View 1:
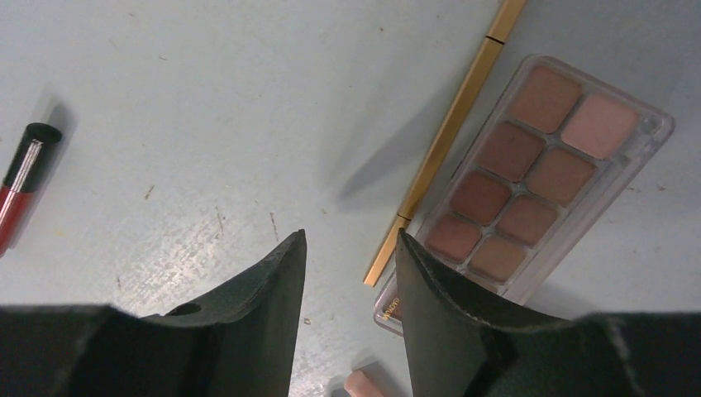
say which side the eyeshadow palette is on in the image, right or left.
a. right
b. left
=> a
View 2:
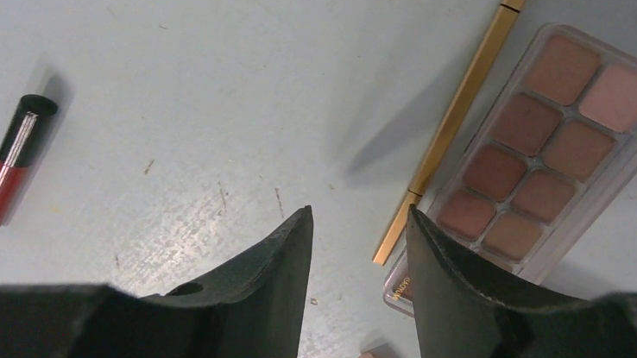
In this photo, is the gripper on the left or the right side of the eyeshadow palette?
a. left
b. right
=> a
